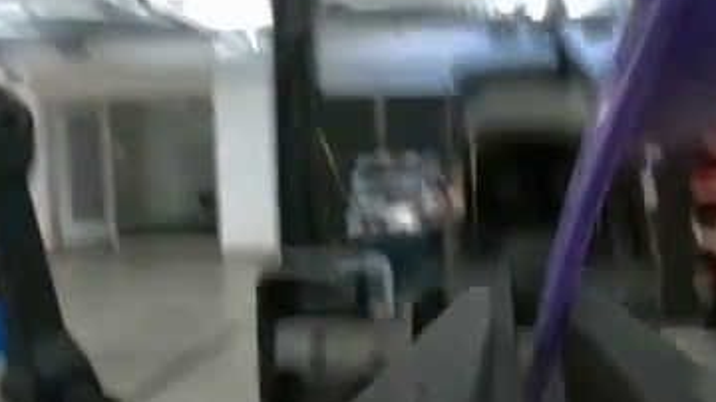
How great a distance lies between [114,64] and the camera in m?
5.25

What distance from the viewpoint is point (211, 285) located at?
17.283ft

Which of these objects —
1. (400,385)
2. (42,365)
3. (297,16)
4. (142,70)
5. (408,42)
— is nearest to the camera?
(400,385)

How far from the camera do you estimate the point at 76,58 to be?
523.7 cm

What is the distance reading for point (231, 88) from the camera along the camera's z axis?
17.458ft

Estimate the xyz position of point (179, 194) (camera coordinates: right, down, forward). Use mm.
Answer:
(-1392, -55, 5401)

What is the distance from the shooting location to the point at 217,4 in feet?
16.85

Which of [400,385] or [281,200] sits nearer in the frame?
[400,385]

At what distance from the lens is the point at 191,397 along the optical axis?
10.709 ft

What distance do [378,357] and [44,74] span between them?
563.5cm

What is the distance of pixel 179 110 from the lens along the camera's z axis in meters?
5.33

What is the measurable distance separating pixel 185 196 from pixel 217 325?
145.3 centimetres

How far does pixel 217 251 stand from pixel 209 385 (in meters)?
2.16

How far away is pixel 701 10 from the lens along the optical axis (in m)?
0.09

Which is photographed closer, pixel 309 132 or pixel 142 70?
pixel 309 132

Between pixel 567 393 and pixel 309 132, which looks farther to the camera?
pixel 309 132

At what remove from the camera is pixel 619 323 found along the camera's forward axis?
0.275 feet

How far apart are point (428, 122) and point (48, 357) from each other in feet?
13.40

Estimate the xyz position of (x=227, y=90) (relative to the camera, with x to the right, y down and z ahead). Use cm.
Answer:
(-101.0, -87.8, 532.2)

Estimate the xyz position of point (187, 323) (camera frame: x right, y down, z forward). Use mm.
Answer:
(-1079, 793, 4371)

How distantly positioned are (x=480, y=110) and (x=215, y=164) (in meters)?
5.29

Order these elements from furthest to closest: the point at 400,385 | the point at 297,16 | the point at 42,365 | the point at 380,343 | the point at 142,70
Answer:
1. the point at 142,70
2. the point at 42,365
3. the point at 297,16
4. the point at 380,343
5. the point at 400,385

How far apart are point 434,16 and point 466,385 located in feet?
15.25
